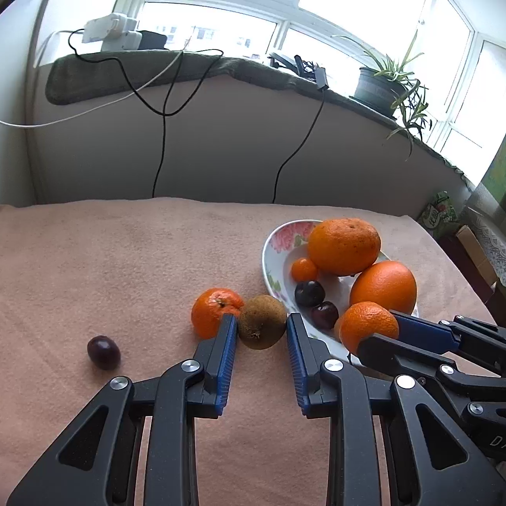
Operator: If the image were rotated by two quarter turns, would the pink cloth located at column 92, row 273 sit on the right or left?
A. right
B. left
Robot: A
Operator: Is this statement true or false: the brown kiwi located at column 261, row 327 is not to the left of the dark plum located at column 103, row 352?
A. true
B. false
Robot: A
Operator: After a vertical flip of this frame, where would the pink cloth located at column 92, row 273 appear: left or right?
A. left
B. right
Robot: A
